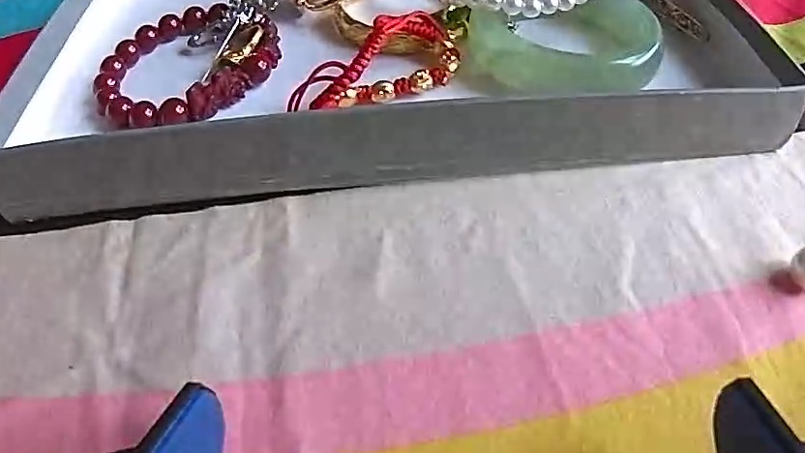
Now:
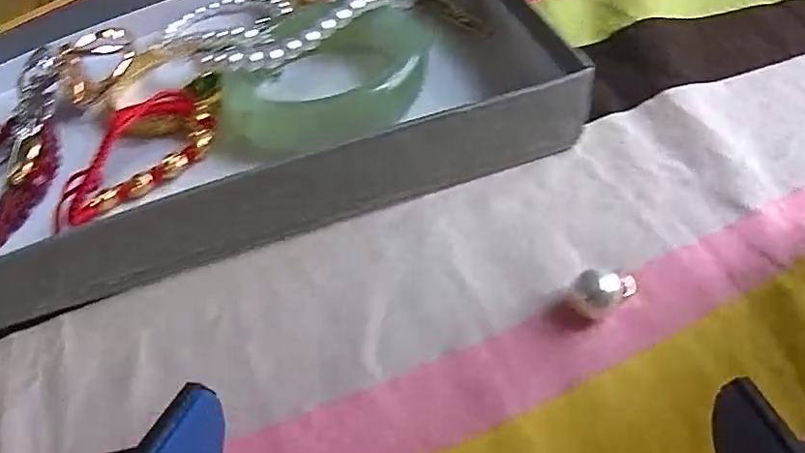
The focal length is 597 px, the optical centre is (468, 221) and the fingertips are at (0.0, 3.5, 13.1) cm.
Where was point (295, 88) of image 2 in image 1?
[541, 41]
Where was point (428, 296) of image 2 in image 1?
[673, 246]
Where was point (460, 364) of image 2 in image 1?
[701, 306]
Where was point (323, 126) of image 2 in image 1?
[575, 78]
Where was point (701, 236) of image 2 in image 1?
out of view
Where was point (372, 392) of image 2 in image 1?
[630, 317]
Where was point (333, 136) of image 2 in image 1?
[588, 88]
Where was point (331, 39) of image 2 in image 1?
[580, 6]
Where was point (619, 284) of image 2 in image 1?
out of view
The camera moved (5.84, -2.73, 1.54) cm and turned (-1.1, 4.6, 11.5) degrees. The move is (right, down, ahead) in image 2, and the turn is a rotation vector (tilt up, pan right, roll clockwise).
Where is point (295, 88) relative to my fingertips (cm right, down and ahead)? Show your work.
In image 1: (541, 41)
Lens distortion: small
With the camera's turn undone = (541, 41) rotated by (1.1, -4.6, -11.5) degrees = (455, 23)
Shift in x = 455 - 295 = 160 px
Pixels from centre = 455 - 468 = -13 px
Depth = (focal length * move right - pixels from centre * move ahead) / shift = (597 * 5.84 - (-13) * 1.54) / 160 = (3486.48 - (-20.02)) / 160 = 3506.5 / 160 = 21.9 cm
Right of the camera ≈ -6.6 cm
Down from the camera ≈ -5.1 cm
Offset = (right, down, depth) - fingertips = (-6.6, -5.1, 21.9) - (0.0, 3.5, 13.1) = (-6.6, -8.6, 8.8) cm
Between the fingers? no
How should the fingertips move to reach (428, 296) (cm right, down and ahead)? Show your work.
In image 1: (673, 246)
Lens distortion: small
With the camera's turn undone = (673, 246) rotated by (1.1, -4.6, -11.5) degrees = (621, 198)
Shift in x = 621 - 428 = 193 px
Pixels from centre = 621 - 468 = 153 px
Depth = (focal length * move right - pixels from centre * move ahead) / shift = (597 * 5.84 - 153 * 1.54) / 193 = (3486.48 - 235.62) / 193 = 3250.86 / 193 = 16.8 cm
Right of the camera = (x - centre x) * depth / focal length = (428 - 468) * 16.8 / 597 = -1.1 cm
Down from the camera = (y - centre y) * depth / focal length = (296 - 221) * 16.8 / 597 = 2.1 cm
Offset = (right, down, depth) - fingertips = (-1.1, 2.1, 16.8) - (0.0, 3.5, 13.1) = (-1.1, -1.4, 3.7) cm
Between the fingers? no
